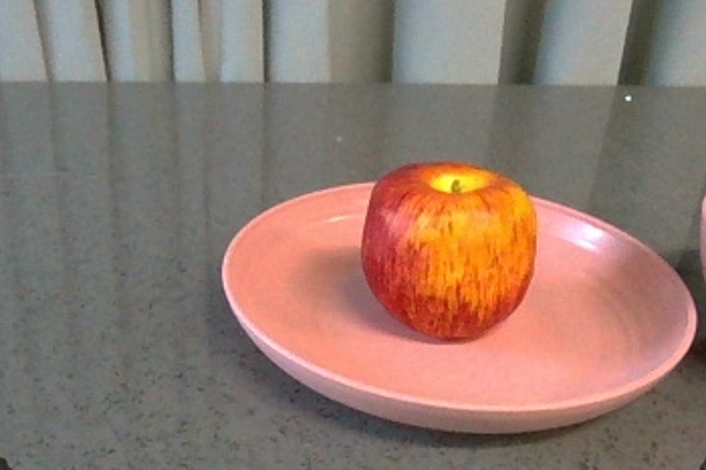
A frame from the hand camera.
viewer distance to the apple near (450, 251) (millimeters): 302
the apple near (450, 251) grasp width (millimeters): 68
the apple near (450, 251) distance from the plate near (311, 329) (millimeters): 71
